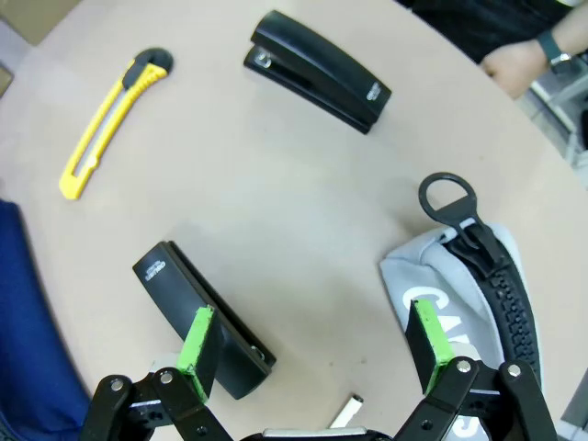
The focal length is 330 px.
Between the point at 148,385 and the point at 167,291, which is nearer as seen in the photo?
the point at 148,385

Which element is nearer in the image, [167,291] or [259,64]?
[167,291]

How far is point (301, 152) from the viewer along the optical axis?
0.256 meters

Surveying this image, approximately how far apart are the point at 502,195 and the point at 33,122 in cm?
44.5

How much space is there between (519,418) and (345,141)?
0.760ft

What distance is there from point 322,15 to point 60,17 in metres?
0.275

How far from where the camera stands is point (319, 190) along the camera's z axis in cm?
25.5

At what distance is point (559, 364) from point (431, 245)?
260mm

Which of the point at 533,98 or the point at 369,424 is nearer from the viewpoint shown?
the point at 369,424

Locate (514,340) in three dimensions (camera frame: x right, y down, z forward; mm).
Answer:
(144, 73, 177)

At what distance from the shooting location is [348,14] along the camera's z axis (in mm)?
276

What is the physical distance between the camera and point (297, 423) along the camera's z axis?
0.235 meters

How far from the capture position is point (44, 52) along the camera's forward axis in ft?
0.775

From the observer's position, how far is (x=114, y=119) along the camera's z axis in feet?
0.769

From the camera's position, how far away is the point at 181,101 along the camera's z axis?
9.80 inches

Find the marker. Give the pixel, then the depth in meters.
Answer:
[344,412], 0.237 meters

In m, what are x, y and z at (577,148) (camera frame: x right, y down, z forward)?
(1.380, -0.392, 1.170)

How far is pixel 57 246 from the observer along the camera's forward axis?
22.6cm
